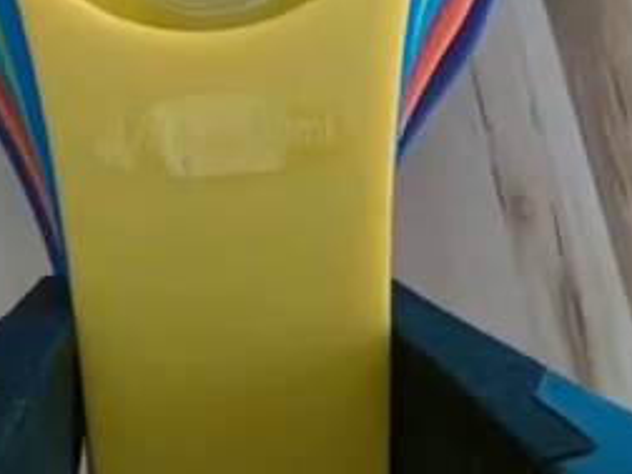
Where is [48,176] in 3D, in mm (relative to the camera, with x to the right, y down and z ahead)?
(-31, -7, 91)

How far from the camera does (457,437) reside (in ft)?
0.256

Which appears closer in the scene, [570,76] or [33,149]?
[33,149]

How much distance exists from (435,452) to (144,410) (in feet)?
0.101

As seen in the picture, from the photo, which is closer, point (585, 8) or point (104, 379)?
point (104, 379)

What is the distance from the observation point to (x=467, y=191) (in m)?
0.172

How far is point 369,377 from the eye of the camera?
0.091 metres

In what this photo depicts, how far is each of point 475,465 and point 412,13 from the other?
0.166 feet

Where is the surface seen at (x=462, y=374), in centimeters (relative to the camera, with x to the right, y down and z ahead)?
(1.3, 1.2, 8.0)

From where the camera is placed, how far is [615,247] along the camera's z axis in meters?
0.173

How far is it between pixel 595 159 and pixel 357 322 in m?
0.100

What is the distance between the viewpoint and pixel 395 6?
9.4 centimetres

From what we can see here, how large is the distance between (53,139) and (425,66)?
0.152 feet

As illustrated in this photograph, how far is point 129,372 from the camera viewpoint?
0.294 feet

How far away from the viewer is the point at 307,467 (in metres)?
0.094

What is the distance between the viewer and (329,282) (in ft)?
0.299

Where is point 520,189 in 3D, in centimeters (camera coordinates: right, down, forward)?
(3.9, -1.0, 17.3)

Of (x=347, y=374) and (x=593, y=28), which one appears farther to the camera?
(x=593, y=28)

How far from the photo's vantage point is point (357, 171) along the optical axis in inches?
3.61

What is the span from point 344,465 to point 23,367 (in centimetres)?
3.8
